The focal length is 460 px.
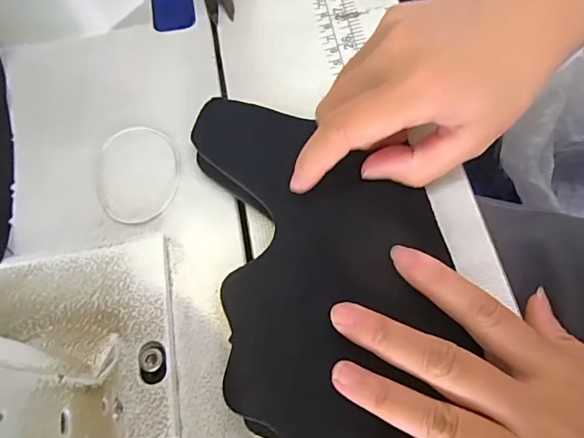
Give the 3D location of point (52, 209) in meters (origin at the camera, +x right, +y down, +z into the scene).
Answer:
(-0.130, -0.005, 0.251)

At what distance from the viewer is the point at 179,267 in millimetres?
235

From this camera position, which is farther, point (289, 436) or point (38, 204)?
point (38, 204)

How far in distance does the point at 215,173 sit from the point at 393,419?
0.486ft

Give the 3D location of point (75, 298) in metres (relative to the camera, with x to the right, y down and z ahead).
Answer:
(-0.102, 0.038, 0.219)

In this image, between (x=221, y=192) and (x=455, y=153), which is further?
(x=221, y=192)

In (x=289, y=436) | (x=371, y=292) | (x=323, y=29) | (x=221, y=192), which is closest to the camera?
(x=289, y=436)

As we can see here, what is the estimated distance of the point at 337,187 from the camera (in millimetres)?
233

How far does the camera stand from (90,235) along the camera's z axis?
0.242 meters

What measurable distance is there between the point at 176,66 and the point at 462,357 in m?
0.232

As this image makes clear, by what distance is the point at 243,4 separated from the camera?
306mm

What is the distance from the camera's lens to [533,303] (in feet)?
0.746

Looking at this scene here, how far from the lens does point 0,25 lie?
0.285m

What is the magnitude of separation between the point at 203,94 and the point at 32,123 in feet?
0.331

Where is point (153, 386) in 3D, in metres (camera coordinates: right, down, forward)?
(-0.061, 0.074, 0.203)

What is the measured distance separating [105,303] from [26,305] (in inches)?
1.49

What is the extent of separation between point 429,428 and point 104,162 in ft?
0.691

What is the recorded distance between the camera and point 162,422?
0.197m

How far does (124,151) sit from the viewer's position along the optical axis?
26.2 cm

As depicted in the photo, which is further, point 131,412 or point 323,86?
point 323,86

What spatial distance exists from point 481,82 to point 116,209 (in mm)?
190

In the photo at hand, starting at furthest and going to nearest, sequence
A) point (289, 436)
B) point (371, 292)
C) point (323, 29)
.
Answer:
point (323, 29) → point (371, 292) → point (289, 436)

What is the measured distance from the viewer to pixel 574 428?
0.534 ft
